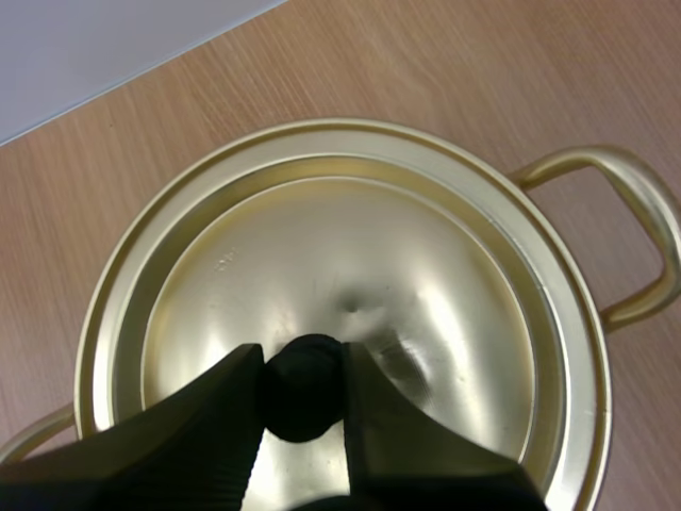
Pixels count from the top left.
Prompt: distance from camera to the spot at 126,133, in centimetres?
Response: 23.1 centimetres

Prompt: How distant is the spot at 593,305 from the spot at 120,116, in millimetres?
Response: 248 millimetres

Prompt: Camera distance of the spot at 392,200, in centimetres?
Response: 14.2 centimetres

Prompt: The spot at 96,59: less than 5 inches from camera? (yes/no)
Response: No

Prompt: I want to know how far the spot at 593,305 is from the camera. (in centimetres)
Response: 12.3 centimetres

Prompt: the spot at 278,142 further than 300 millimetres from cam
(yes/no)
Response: No

